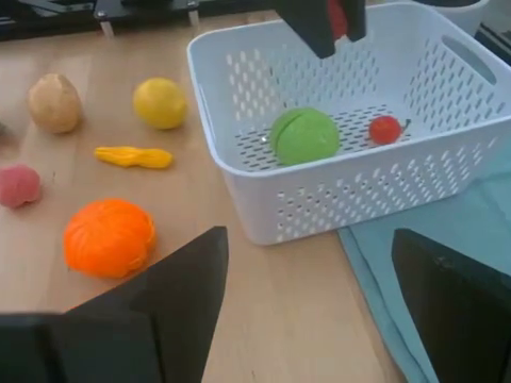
With image x growing to the right, if the target is the green ball and the gripper is at the small red cherry located at 384,130, is the error (target x minus gripper x) positive or negative? Return JSON. Answer: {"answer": "negative"}
In the image, which direction should the small red cherry located at 384,130 be nudged to increase its distance from the green ball, right or left? Return JSON. Answer: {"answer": "right"}
